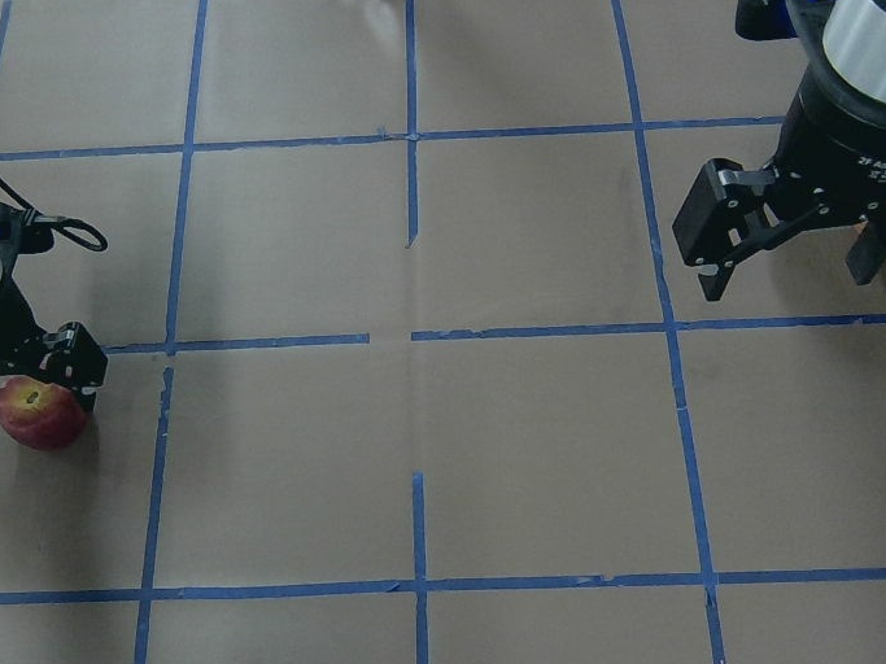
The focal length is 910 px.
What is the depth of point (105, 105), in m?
1.03
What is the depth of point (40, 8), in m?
1.09
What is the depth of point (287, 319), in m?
0.90
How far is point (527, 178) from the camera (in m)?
0.95
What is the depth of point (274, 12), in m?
1.07
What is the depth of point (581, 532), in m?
0.80
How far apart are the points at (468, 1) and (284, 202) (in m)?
0.34
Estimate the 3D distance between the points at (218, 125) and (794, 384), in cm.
65.0
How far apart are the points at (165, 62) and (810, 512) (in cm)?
82.6
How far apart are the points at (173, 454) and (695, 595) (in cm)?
48.3
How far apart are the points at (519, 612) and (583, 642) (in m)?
0.06
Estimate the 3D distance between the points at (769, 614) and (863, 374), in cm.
24.7
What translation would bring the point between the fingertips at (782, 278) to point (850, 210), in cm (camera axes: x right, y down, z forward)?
0.5, -3.0, -7.2
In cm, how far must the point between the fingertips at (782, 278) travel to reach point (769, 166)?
10.7
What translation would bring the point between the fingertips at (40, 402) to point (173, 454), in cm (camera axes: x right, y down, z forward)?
11.2, 5.0, 3.0
